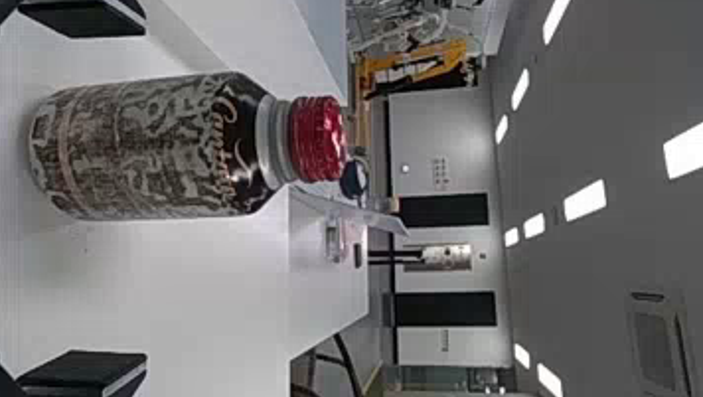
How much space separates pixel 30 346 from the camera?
18.5 cm

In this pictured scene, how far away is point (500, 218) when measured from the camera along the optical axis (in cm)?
872.1

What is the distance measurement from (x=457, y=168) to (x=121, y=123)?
9.144 m

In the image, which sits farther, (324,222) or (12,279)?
(324,222)

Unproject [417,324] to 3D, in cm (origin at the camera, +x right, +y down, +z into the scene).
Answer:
(134.0, 256.9, 873.7)

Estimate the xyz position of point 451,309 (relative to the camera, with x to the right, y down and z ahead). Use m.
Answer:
(2.008, 2.232, 8.666)

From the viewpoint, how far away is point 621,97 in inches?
148.75

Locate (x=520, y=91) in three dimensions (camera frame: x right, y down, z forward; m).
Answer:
(2.754, -1.744, 6.944)

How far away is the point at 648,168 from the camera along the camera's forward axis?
11.053 ft

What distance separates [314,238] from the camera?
1075 mm

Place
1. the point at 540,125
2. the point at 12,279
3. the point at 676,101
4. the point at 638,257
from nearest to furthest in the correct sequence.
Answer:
1. the point at 12,279
2. the point at 676,101
3. the point at 638,257
4. the point at 540,125

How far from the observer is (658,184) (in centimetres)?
322.4

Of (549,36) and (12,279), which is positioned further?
(549,36)

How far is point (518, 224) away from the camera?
7.594 metres

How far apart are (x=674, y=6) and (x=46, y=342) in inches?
156.89

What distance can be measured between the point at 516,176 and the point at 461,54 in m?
2.655

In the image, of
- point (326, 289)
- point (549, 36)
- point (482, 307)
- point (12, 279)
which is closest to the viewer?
point (12, 279)

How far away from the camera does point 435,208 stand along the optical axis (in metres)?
8.987

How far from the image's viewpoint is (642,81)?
11.252 ft

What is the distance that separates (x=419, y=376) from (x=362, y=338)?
243.0 centimetres

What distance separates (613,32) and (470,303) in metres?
5.969

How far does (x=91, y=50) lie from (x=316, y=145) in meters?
0.147

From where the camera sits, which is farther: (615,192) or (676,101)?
(615,192)
